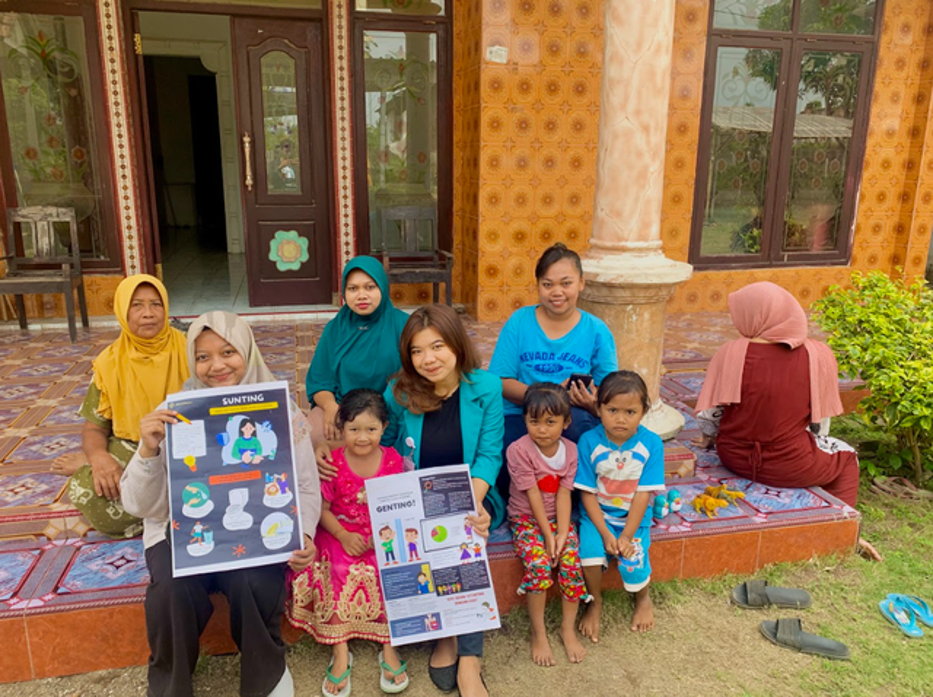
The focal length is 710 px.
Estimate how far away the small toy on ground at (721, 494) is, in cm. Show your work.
Edges: (706, 487), (743, 498)
Actual size ≈ 18.0 cm
Size in pixels = sqrt((743 - 706)^2 + (498 - 487)^2) = 39 px
Depth = focal length * actual size / size in pixels = 710 * 18.0 / 39 = 327.7 cm
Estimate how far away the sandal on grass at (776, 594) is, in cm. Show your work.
Edges: (730, 596), (811, 596)
Actual size ≈ 32.7 cm
Size in pixels = 811 - 730 = 81 px
Depth = focal length * actual size / size in pixels = 710 * 32.7 / 81 = 286.6 cm
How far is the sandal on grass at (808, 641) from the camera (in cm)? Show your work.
Edges: (759, 624), (849, 652)
Actual size ≈ 34.9 cm
Size in pixels = sqrt((849 - 759)^2 + (652 - 624)^2) = 94 px
Depth = focal length * actual size / size in pixels = 710 * 34.9 / 94 = 263.6 cm
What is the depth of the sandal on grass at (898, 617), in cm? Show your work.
Edges: (881, 600), (923, 635)
Actual size ≈ 21.4 cm
Size in pixels = sqrt((923 - 881)^2 + (635 - 600)^2) = 55 px
Depth = focal length * actual size / size in pixels = 710 * 21.4 / 55 = 276.3 cm
